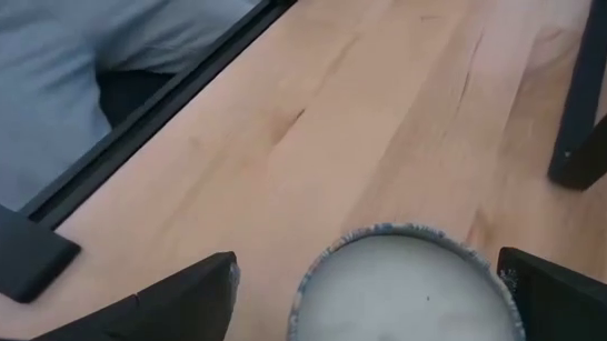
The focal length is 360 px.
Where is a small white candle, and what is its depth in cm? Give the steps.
Location: (407, 311)
Endpoints: (291, 311), (517, 311)
Span in pixels = 517 - 291 = 226 px
True span ≈ 5.6 cm
Depth = focal length × true span / span in pixels = 360 × 5.6 / 226 = 8.9 cm
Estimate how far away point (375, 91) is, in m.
0.19
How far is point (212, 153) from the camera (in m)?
0.16
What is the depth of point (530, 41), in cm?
21.2
